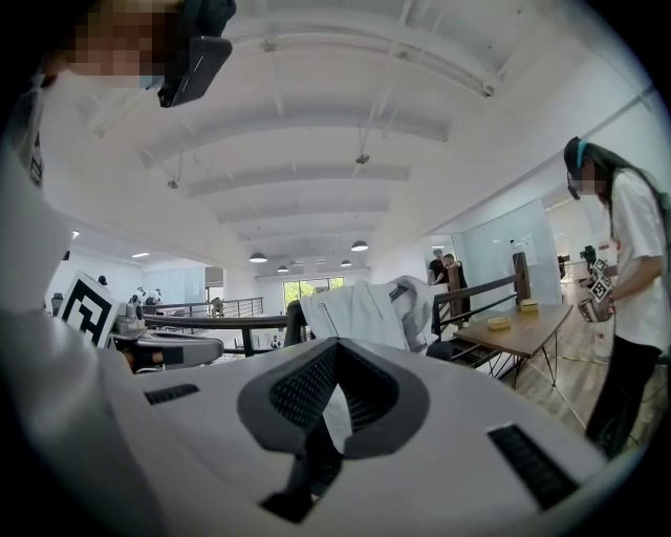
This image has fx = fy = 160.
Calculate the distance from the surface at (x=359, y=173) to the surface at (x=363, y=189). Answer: Somewhere around 2.3 ft.
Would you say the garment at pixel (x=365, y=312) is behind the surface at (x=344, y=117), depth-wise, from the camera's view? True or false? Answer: false
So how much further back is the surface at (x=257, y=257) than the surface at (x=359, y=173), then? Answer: Approximately 5.5 ft.
